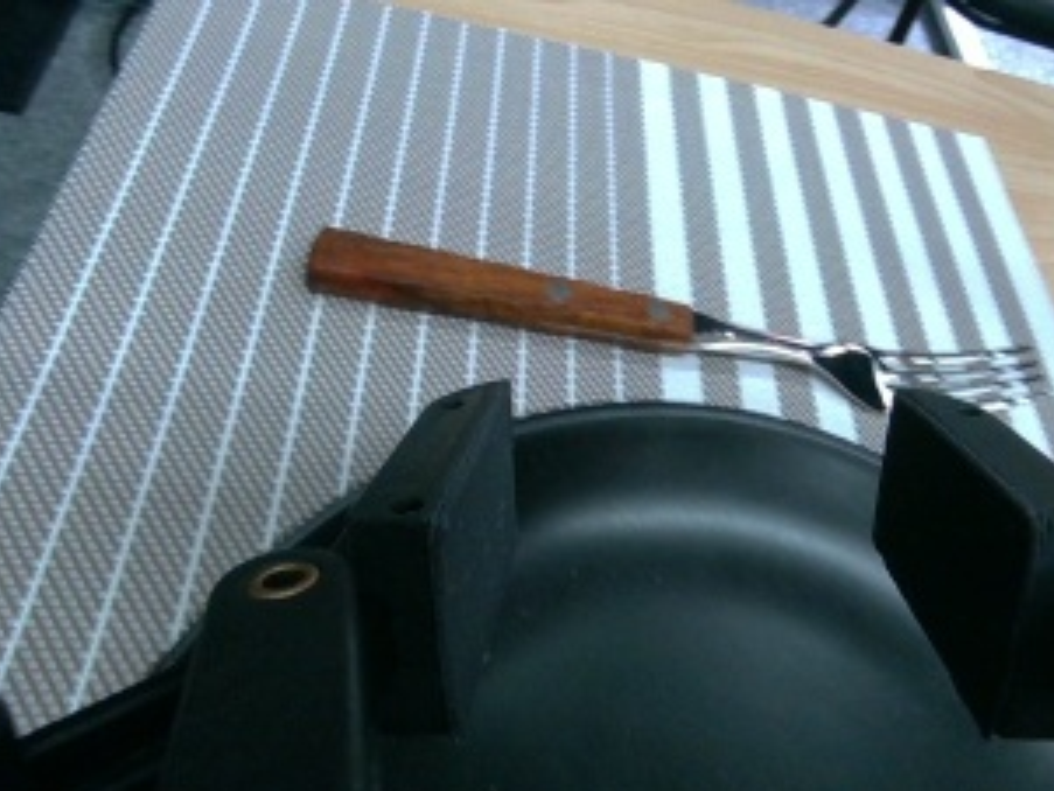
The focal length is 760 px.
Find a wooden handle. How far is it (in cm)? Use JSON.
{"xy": [400, 274], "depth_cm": 19.1}
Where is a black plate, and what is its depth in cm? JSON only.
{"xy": [716, 698], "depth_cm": 15.7}
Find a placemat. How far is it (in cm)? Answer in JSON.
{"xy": [190, 397], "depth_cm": 17.0}
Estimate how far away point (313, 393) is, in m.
0.178
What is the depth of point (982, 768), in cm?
16.3
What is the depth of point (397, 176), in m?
0.218
